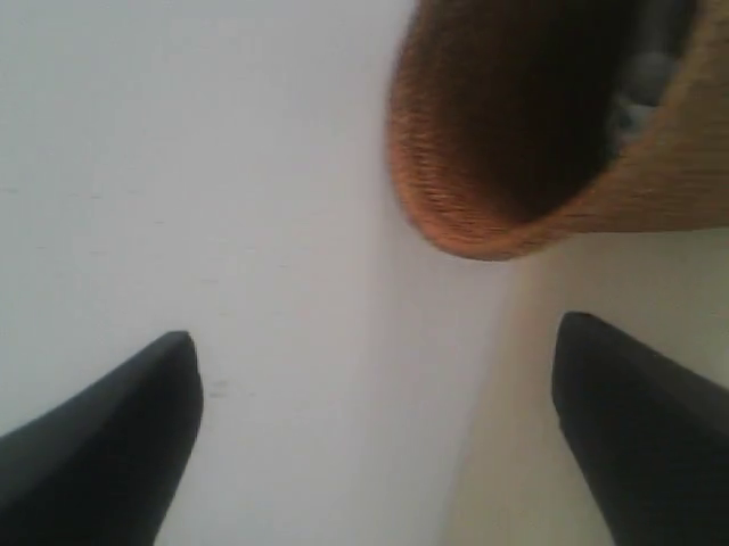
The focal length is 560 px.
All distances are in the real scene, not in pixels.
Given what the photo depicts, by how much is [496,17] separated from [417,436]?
0.412 metres

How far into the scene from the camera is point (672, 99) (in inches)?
10.64

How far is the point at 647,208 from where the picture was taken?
328mm

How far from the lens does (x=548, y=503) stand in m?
0.555

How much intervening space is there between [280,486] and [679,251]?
0.403m

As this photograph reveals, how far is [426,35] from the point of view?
1.512ft

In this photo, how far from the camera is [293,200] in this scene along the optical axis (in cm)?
47.5

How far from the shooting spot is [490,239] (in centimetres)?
38.6

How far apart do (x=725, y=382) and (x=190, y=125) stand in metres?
0.455

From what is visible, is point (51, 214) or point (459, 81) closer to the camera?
point (51, 214)

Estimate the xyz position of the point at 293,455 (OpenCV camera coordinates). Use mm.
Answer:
(-63, 189, 511)

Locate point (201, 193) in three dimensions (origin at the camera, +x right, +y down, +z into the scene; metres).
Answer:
(-0.125, -0.042, 0.435)

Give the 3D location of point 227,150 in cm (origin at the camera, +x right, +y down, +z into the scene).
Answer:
(-10.6, -7.6, 44.0)

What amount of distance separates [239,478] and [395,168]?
29.8 centimetres

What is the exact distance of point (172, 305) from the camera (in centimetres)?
43.4

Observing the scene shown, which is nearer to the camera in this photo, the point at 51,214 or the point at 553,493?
the point at 51,214

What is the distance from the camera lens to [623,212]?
0.327 meters

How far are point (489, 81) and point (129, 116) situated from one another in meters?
0.290

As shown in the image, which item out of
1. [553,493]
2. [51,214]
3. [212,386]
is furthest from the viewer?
[553,493]

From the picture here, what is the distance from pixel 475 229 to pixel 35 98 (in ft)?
1.033

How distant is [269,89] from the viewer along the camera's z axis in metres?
0.450

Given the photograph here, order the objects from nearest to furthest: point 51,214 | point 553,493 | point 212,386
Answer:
point 51,214, point 212,386, point 553,493
